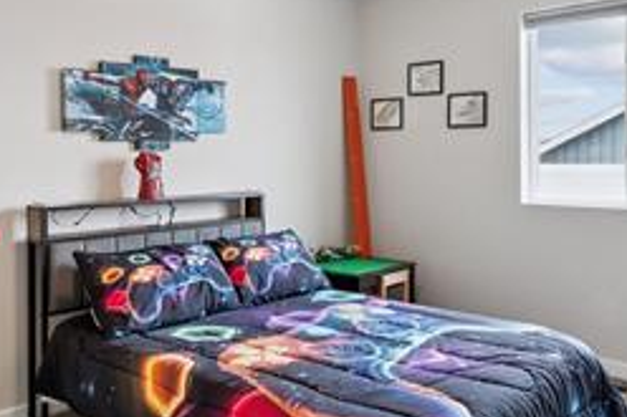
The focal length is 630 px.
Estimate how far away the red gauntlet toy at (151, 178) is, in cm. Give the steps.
Opposite edges: (148, 149), (149, 201)
True size ≈ 27.3 cm
Size in the image = √((149 − 148)² + (201 − 149)²) = 52 px
Distance from the camera = focal length × true size ÷ size in the image = 630 × 27.3 ÷ 52 = 330.8 cm
